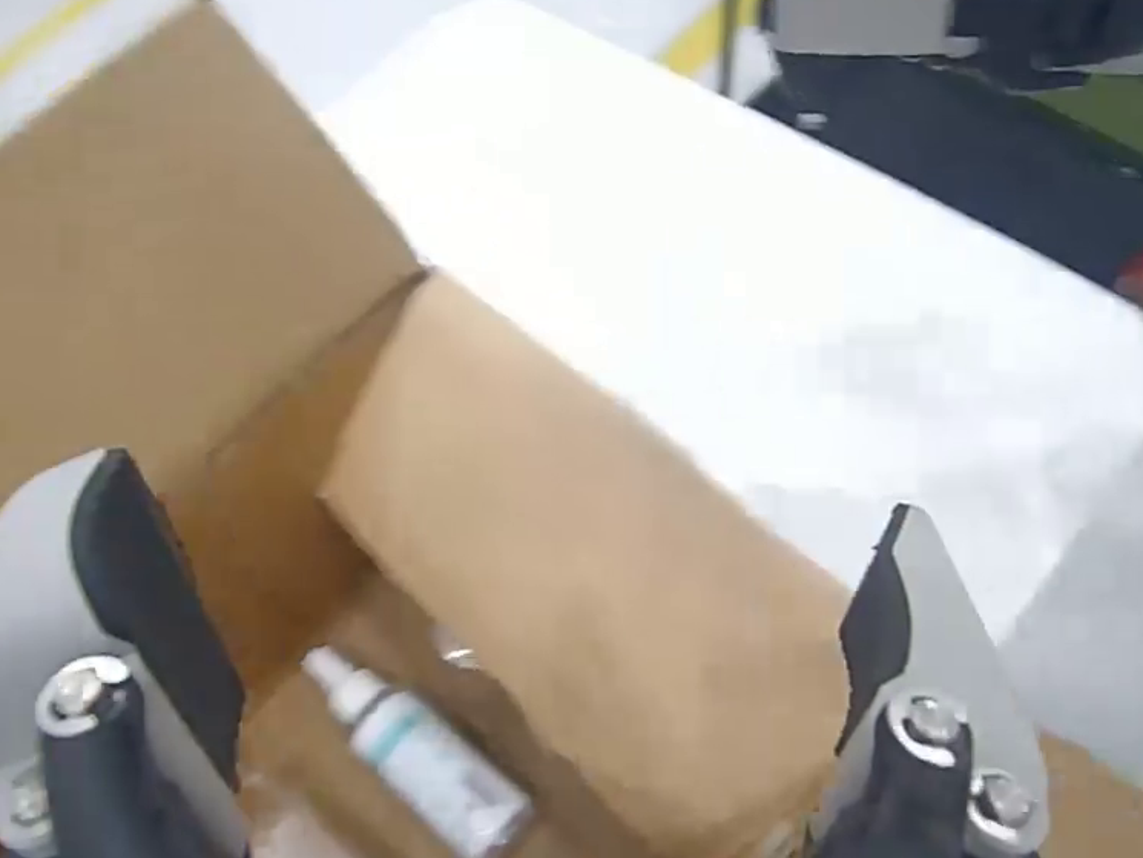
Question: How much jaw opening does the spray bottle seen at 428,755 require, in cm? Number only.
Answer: 4.1

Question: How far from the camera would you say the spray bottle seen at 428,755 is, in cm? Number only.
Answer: 34.9

